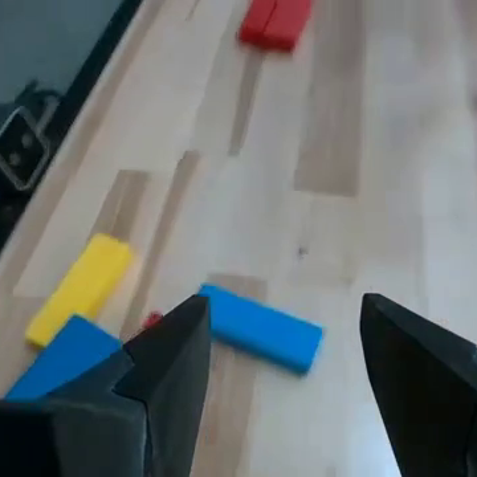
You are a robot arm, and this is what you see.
Operator: How big is the sideways gap from the hand to the yellow block at pixel (94, 276), and which way (centimetres)? Roughly is fine.
Robot: Approximately 10 centimeters left.
Operator: Please check if the fingers are aligned to the blue block at pixel (253, 326) within 3 centimeters. Answer yes or no.
Robot: no
Operator: Is the separation between the red block at pixel (259, 25) and the tool tip below 60 centimeters? Answer yes or no.
Robot: yes
Operator: how far is the yellow block at pixel (94, 276) in front of gripper along the direction its pointing
Measure in centimetres. Roughly is fine.
Robot: Looks like 14 centimeters.
